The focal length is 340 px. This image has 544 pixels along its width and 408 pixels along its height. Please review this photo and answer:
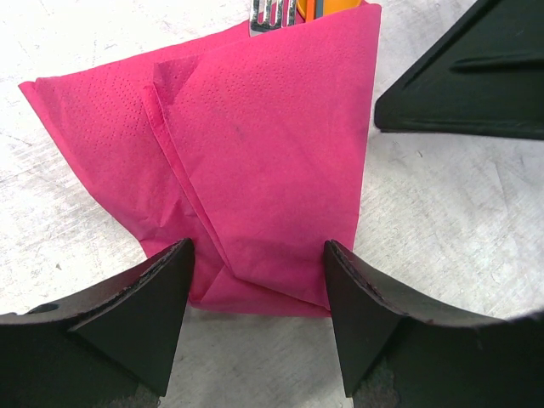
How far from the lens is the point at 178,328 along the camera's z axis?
0.126 metres

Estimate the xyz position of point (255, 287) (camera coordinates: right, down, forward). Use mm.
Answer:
(-6, 34, 142)

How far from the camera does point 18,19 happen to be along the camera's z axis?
16.4cm

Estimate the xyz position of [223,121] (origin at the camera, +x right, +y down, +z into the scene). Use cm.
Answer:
(-2.0, -3.7, 14.3)

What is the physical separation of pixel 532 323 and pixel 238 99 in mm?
132

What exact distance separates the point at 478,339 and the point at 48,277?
0.155 metres

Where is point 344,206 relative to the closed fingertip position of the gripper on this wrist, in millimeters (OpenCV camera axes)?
(41, -18, 12)

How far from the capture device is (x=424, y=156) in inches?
7.64

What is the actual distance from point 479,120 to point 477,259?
0.329ft

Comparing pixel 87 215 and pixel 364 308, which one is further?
pixel 87 215

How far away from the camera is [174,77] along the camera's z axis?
13.7 cm

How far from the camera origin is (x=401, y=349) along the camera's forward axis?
62 mm

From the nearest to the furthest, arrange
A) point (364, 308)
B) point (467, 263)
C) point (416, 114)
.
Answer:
point (364, 308) < point (416, 114) < point (467, 263)

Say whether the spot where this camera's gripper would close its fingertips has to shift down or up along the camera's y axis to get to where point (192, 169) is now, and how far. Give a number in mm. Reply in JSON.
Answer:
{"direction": "up", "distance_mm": 33}

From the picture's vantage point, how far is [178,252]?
127mm

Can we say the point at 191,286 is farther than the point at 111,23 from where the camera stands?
No

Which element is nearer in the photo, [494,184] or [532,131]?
[532,131]

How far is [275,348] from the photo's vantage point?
0.152 m

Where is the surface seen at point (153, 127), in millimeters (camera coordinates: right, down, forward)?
(-48, -33, 136)

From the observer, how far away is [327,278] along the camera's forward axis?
0.141m

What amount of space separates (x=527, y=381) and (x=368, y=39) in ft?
0.568

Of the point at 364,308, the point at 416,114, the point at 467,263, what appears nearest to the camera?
the point at 364,308

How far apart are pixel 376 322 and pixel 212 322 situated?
0.301ft

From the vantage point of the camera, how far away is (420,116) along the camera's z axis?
13.0 centimetres

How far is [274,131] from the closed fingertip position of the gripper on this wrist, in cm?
5.2

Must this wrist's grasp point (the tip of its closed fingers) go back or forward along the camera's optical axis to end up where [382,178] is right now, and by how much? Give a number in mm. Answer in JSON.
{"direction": "forward", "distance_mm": 35}

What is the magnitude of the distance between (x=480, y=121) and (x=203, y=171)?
105 mm
